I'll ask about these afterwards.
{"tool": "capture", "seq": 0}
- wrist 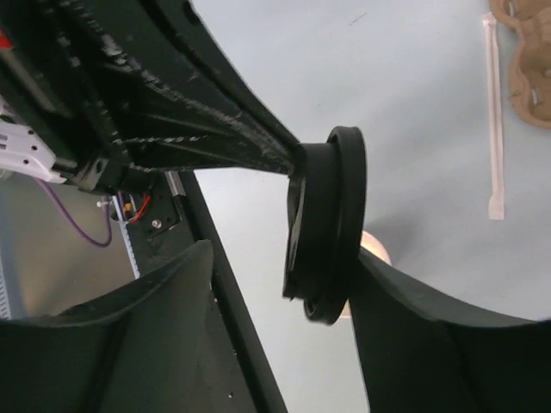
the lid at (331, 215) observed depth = 12.5 cm
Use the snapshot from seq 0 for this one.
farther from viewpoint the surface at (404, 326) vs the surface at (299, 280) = the surface at (299, 280)
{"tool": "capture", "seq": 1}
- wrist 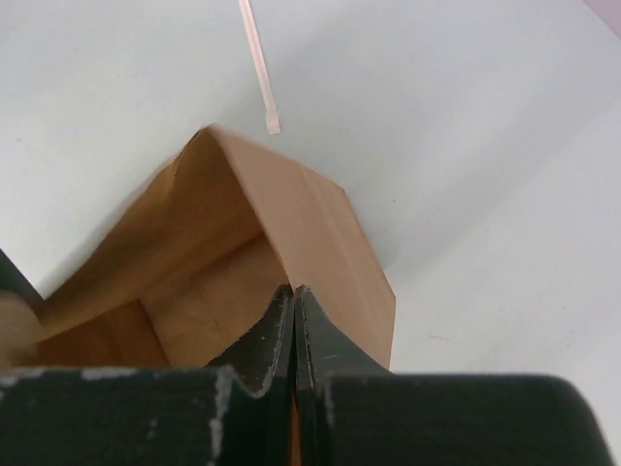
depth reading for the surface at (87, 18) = 50.4 cm
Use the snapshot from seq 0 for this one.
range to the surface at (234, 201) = 49.1 cm
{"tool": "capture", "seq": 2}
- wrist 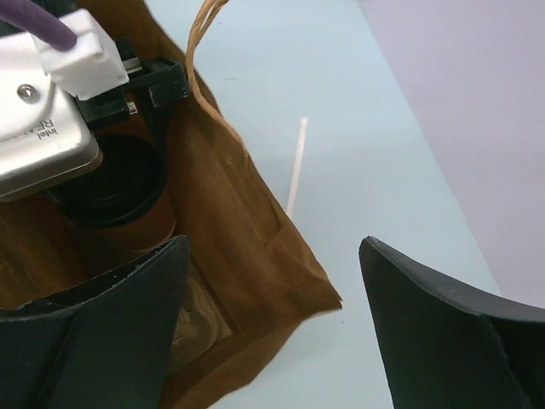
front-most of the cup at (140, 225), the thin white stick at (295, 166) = the cup
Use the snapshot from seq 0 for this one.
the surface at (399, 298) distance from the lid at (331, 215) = 4.8 cm
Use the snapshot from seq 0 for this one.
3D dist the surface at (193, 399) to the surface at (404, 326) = 48.9 cm
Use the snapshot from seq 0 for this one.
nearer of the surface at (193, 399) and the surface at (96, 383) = the surface at (96, 383)
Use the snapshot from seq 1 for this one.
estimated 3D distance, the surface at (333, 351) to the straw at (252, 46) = 48.9 cm
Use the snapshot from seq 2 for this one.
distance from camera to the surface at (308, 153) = 60.7 cm
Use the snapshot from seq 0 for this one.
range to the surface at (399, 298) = 8.3 cm
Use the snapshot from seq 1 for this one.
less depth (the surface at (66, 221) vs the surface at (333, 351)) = the surface at (333, 351)
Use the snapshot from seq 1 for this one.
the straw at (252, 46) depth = 50.8 cm
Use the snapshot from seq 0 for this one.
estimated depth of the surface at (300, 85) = 46.9 cm
